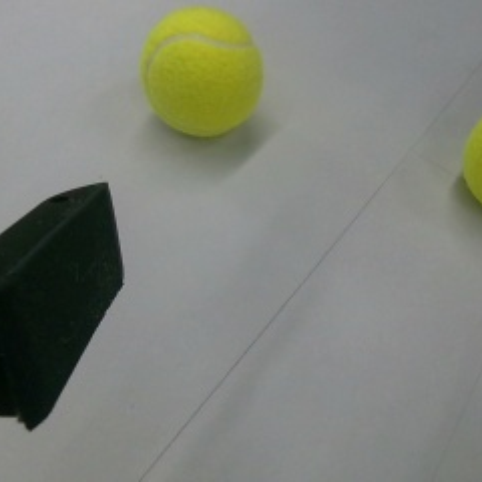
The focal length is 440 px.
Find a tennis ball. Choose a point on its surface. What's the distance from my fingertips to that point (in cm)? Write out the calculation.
Where the fingertips would meet: pixel (306, 222), depth ~ 10.8 cm
Tennis ball: pixel (203, 65), depth ~ 21.0 cm
Forward = object depth - fingertip depth = 21.0 - 10.8 = 10.2 cm
Right of the fingertips ~ -4.5 cm
Down from the fingertips ~ -8.1 cm
Straight-line distance = sqrt(forward**2 + right**2 + down**2) = sqrt(10.2**2 + (-4.5)**2 + (-8.1)**2) = 13.8 cm
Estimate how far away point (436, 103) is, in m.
0.308
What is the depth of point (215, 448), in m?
0.171
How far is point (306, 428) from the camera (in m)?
0.180
